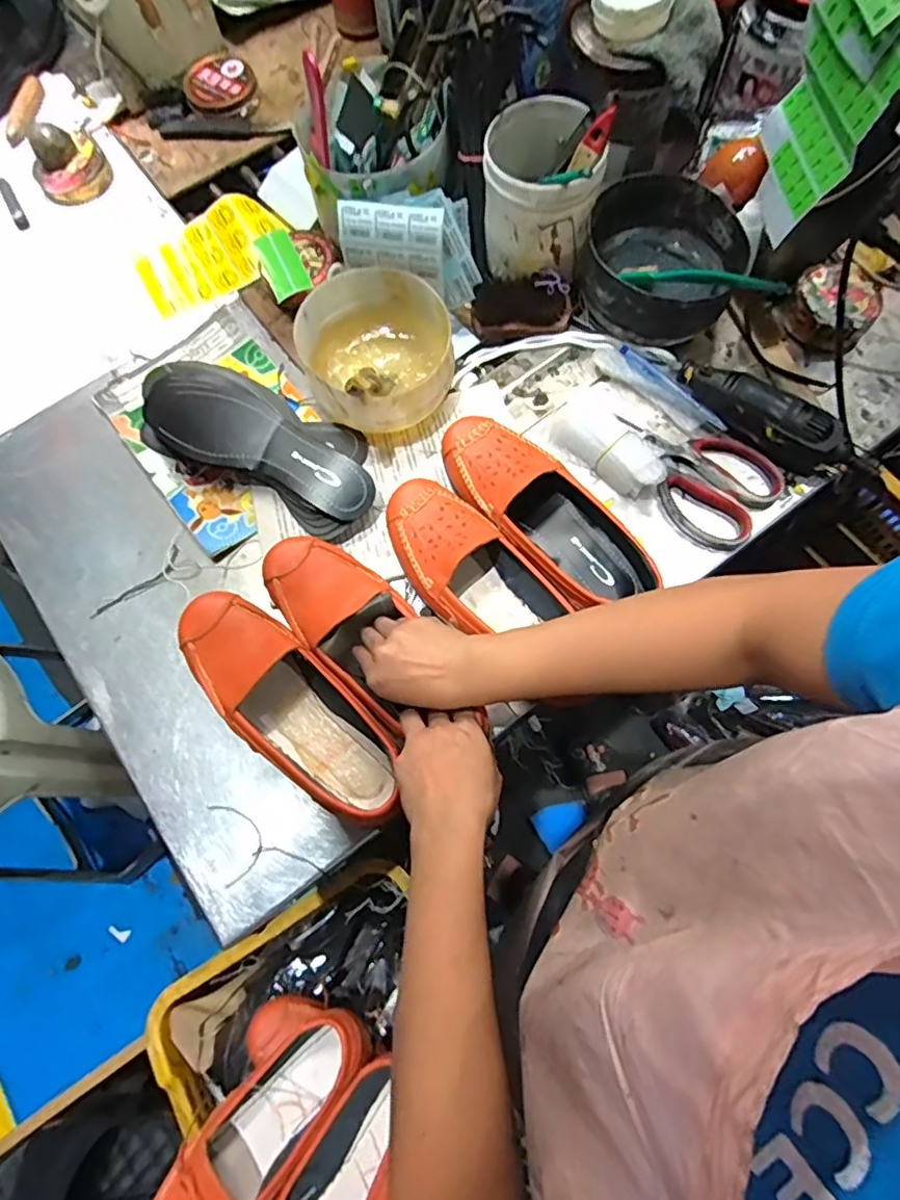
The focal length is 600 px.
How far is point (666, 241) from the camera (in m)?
0.577
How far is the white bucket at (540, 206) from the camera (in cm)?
60.1
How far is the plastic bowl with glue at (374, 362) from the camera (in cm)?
60.5
